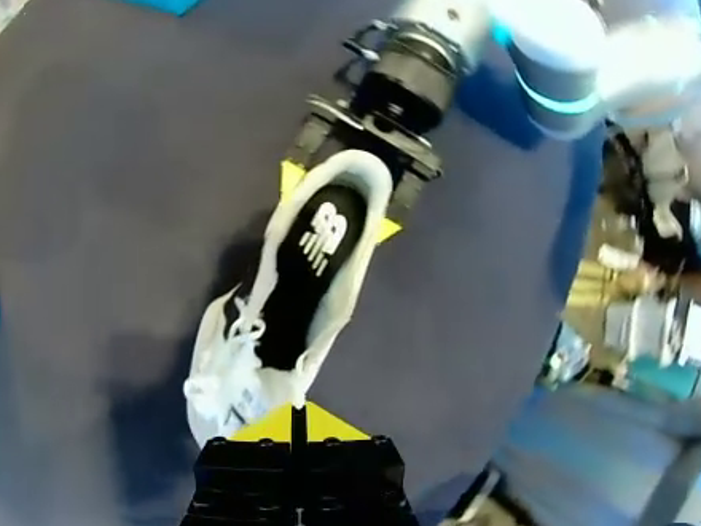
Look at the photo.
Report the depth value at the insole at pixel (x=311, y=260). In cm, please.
29.0
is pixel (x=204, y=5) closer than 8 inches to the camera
No
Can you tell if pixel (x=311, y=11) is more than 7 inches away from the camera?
Yes
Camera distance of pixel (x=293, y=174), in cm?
27.8
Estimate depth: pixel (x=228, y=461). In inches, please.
2.9
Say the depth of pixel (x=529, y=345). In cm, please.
40.1
